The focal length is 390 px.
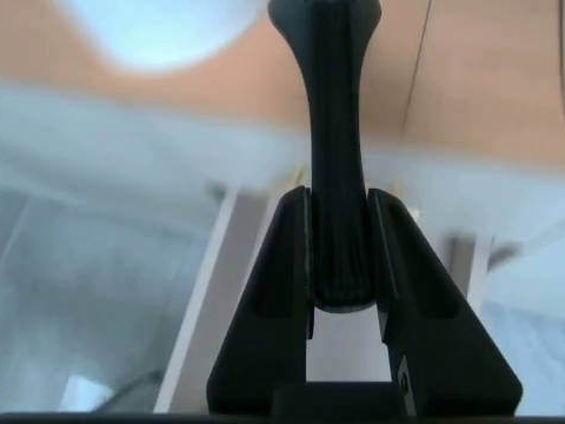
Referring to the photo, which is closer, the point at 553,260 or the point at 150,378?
the point at 553,260

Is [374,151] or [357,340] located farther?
[357,340]

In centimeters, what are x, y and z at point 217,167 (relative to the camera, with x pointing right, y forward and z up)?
(-6.4, 38.1, 4.3)

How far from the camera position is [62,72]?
328 millimetres

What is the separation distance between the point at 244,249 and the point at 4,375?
99.6 centimetres

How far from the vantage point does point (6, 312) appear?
1220mm

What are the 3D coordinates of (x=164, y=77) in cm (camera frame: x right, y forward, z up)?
(-9.1, 30.3, 10.4)

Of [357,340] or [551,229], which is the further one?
[357,340]

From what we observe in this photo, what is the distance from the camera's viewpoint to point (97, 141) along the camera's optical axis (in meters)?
0.418

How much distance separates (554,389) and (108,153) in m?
1.006

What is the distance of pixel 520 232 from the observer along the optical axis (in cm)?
32.0

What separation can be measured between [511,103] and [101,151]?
1.324 ft

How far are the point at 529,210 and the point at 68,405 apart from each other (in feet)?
3.992

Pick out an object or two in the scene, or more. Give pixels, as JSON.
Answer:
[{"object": "black utensil", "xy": [332, 71]}]

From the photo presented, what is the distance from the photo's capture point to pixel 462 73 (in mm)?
262

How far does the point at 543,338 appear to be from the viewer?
0.851 metres

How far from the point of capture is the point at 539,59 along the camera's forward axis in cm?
25.5

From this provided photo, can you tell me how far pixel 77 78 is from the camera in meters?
0.323
